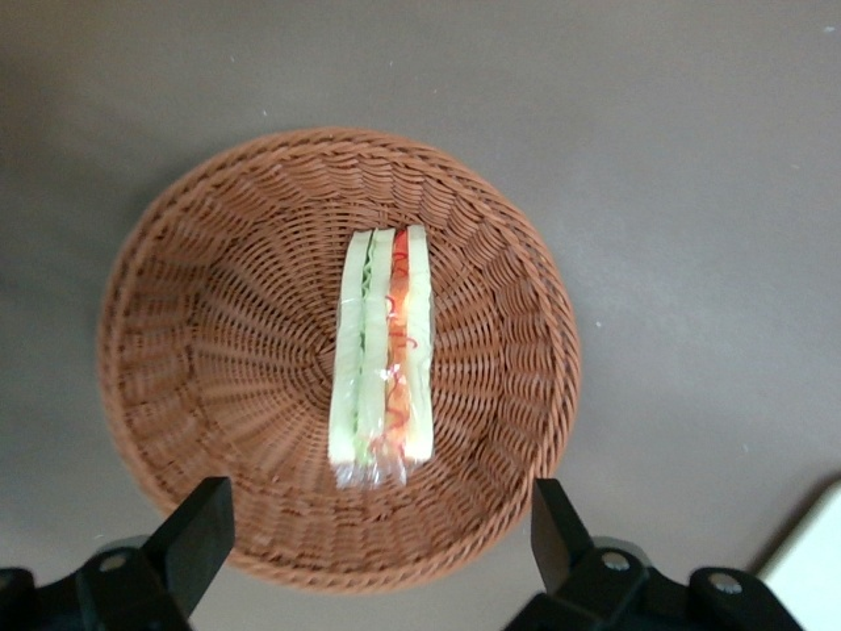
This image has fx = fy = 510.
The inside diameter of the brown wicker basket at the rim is 0.27 m.
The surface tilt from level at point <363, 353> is 43°.
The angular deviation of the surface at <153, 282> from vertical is 32°.
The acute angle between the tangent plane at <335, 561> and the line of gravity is 34°.
